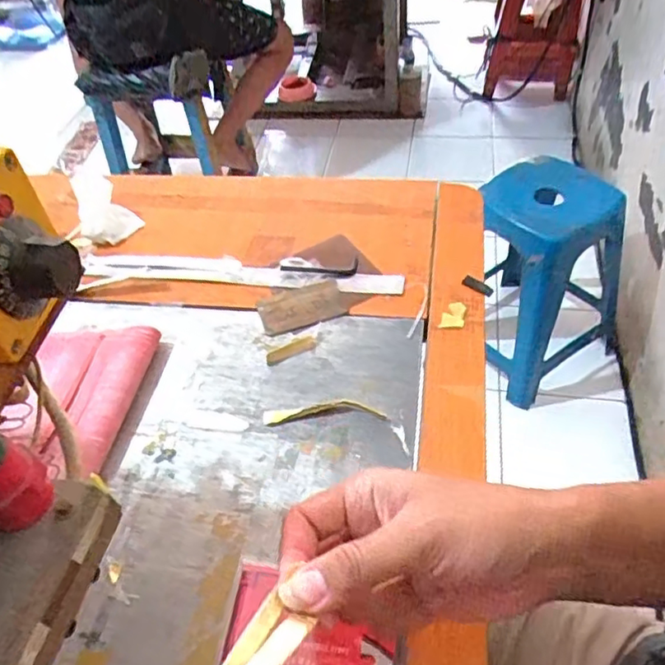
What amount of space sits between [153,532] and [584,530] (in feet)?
0.931

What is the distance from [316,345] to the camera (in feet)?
1.735

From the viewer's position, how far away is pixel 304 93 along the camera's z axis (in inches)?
103.37

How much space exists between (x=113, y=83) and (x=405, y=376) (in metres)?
1.469

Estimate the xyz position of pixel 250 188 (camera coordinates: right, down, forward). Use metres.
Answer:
(-0.093, -0.165, 0.684)

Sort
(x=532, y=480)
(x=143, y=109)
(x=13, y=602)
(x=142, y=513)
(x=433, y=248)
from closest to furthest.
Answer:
(x=13, y=602) < (x=142, y=513) < (x=433, y=248) < (x=532, y=480) < (x=143, y=109)

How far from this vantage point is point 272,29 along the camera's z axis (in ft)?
5.974

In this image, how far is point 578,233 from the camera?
115.5 centimetres

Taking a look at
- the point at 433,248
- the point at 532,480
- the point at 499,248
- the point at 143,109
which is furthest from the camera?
the point at 143,109

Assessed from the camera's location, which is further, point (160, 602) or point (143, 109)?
point (143, 109)

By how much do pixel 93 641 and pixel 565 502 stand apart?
0.300 meters

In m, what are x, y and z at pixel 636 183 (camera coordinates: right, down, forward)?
(0.754, -0.368, 1.487)

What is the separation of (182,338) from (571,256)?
35.52 inches

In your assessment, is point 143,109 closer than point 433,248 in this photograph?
No

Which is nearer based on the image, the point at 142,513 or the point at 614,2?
the point at 142,513

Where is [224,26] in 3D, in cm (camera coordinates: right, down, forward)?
(-29.6, -83.5, 163.9)

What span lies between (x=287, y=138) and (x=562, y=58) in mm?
1091

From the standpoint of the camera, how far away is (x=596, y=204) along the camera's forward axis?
116.2 cm

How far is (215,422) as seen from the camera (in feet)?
1.591

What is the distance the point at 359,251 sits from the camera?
61.0cm

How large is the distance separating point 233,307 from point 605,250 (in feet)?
3.628

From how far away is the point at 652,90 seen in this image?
144.2 centimetres

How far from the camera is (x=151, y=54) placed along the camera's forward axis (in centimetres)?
150.5
